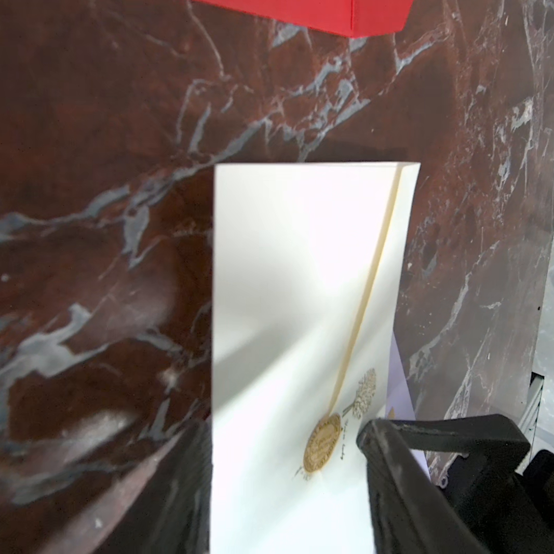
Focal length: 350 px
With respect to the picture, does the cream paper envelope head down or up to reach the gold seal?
down
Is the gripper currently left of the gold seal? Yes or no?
Yes.
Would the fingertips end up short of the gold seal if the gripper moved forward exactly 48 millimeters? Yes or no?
No.
